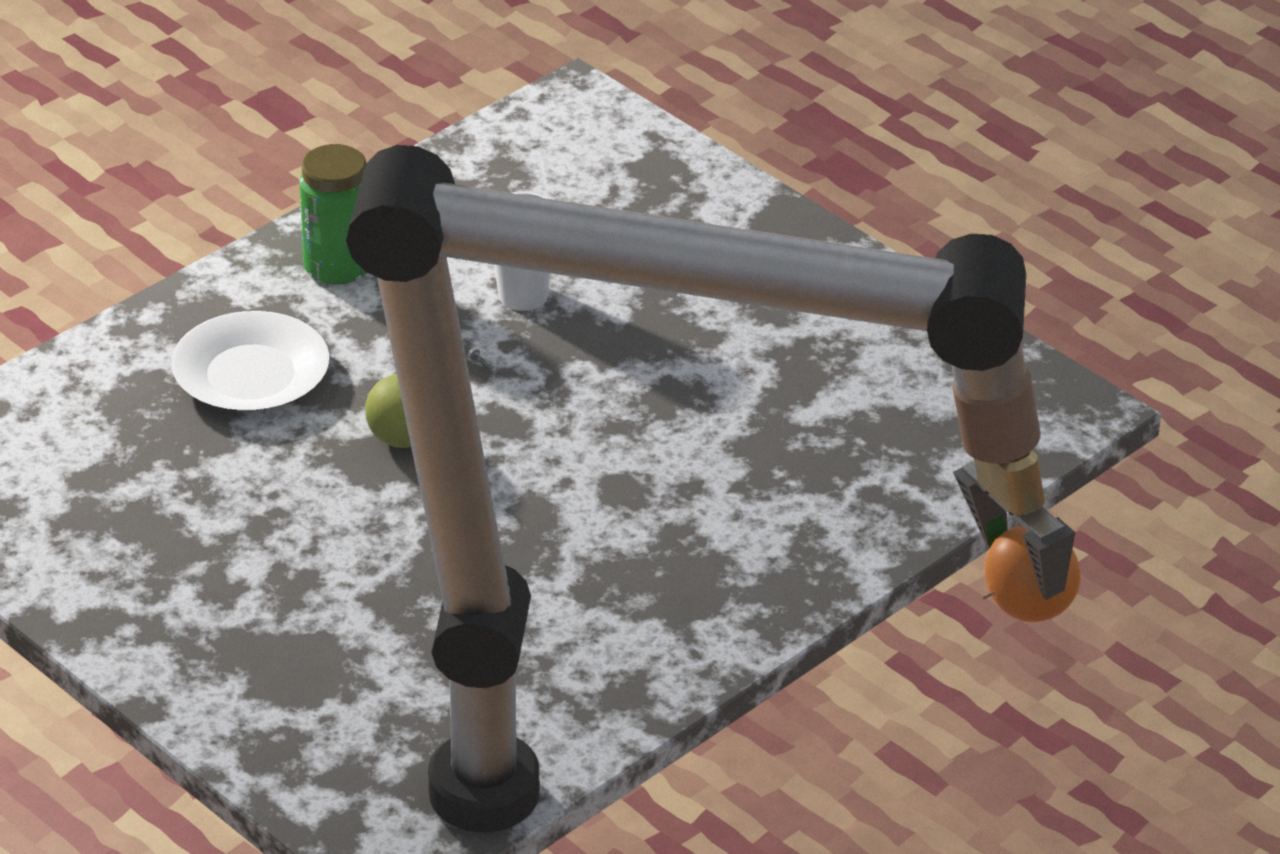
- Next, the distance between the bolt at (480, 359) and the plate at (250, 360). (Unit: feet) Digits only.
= 0.7
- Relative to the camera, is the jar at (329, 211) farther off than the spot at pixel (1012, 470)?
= yep
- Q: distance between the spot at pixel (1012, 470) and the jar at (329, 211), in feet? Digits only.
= 3.2
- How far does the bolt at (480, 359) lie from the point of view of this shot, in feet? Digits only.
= 12.2
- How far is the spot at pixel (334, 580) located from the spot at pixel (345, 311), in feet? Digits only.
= 1.2
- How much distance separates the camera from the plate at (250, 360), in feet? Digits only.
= 12.2
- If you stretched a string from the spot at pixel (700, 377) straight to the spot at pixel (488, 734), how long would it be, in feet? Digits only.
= 2.0
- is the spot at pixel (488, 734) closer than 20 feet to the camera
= yep
